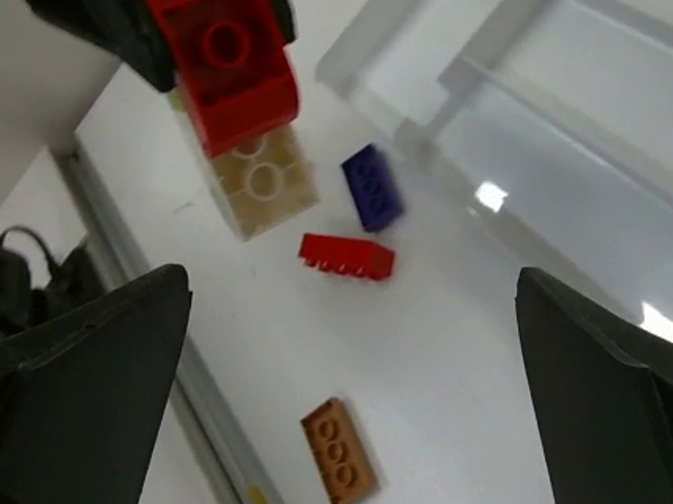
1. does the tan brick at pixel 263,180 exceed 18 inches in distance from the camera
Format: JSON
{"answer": false}
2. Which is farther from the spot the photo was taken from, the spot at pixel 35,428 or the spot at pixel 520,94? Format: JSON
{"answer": "spot at pixel 520,94"}
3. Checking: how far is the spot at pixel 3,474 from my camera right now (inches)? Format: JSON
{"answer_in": 3.2}
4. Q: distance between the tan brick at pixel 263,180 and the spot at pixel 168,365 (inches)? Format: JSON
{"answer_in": 3.5}
